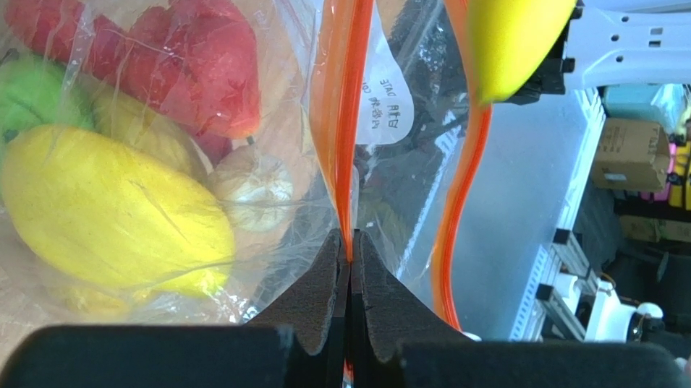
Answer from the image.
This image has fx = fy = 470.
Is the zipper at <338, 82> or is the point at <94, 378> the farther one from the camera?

I think the zipper at <338, 82>.

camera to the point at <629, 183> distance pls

Depth: 327.9 cm.

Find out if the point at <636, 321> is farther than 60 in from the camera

no

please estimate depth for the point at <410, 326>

The depth is 7.8 cm.

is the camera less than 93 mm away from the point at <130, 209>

no

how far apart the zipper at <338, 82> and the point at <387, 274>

Roughly 4.8 cm.

